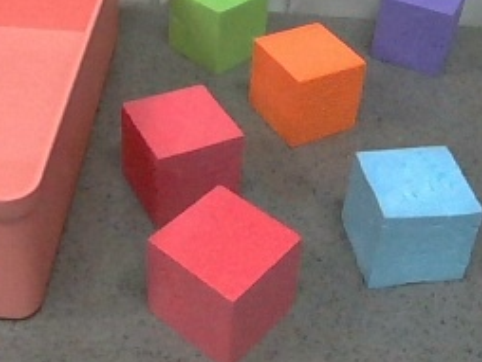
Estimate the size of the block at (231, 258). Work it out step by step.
True size ≈ 8.1 cm
Endpoints: (174, 330), (267, 215)
Size in pixels = √((267 - 174)² + (330 - 215)²) = 148 px
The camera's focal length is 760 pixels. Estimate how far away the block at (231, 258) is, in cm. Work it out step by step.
Distance from the camera = focal length · true size / size in pixels = 760 · 8.1 / 148 = 41.6 cm
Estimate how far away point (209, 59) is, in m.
0.635
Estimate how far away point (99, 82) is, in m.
0.569
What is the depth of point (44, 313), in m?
0.424
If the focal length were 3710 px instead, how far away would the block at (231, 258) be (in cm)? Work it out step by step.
Distance from the camera = focal length · true size / size in pixels = 3710 · 8.1 / 148 = 203.0 cm
